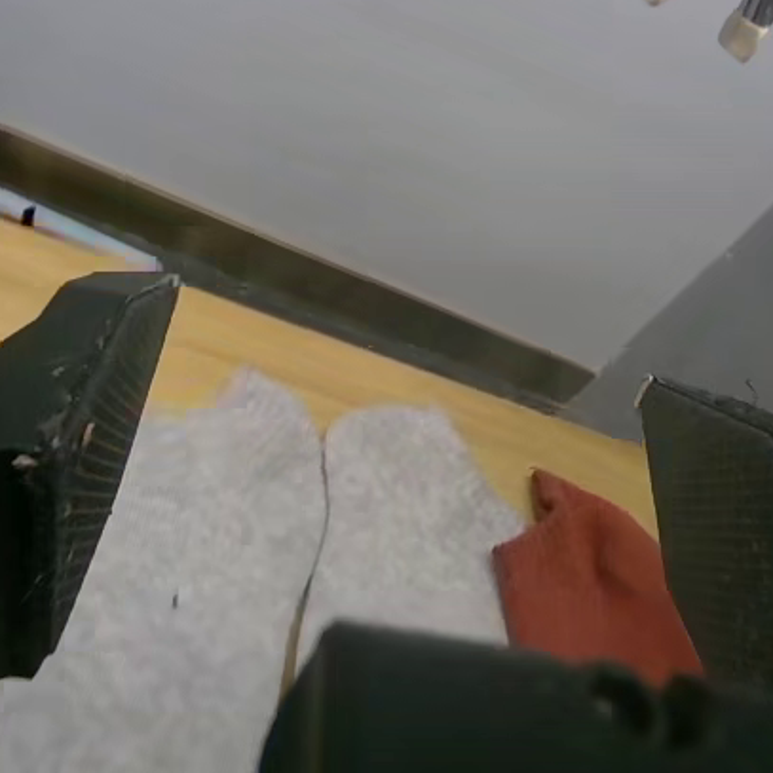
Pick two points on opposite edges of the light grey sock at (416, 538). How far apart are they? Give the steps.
True size ≈ 5.7 cm
Edges: (328, 528), (490, 547)
Apparent size = √((490 − 328)² + (547 − 528)²) = 163 px
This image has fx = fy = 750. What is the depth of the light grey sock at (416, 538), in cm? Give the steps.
Distance from the camera = focal length × true size / apparent size = 750 × 5.7 / 163 = 26.2 cm
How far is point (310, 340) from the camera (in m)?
0.316
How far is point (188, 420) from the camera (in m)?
0.272
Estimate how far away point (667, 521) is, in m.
0.094
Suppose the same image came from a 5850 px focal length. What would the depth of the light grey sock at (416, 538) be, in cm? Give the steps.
Distance from the camera = focal length × true size / apparent size = 5850 × 5.7 / 163 = 204.6 cm
